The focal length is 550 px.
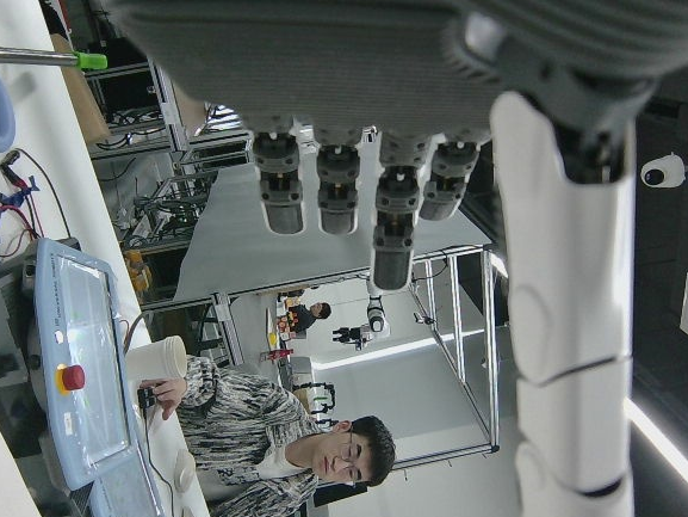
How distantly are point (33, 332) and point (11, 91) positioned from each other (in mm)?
442

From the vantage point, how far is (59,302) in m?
0.671

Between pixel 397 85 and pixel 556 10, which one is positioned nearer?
pixel 556 10

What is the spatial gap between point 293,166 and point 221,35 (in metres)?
0.106

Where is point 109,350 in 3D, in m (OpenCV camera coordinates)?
(-0.344, 0.134, 0.802)

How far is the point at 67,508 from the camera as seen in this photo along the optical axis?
67.9 centimetres

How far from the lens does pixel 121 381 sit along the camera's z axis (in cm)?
82.1

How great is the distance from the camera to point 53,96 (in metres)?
1.014

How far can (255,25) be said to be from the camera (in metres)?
0.088

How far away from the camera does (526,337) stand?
0.451 ft

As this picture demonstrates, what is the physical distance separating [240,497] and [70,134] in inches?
49.50

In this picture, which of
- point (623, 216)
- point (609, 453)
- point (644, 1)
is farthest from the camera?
point (609, 453)

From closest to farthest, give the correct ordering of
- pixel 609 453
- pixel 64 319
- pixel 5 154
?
pixel 609 453
pixel 64 319
pixel 5 154

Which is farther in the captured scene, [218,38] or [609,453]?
[609,453]

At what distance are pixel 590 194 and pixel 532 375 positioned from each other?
5.5cm

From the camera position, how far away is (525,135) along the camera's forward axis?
0.105 meters

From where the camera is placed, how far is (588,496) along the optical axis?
0.484ft

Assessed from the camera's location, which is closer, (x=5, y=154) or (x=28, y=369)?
(x=28, y=369)

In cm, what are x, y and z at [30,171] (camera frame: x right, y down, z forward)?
(-49.1, -13.6, 86.0)

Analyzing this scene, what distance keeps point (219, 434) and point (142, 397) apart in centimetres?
63.6

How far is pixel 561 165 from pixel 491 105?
0.058 feet

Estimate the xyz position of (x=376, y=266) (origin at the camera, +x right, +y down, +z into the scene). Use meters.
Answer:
(0.014, 0.004, 0.246)

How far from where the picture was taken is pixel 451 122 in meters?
0.108
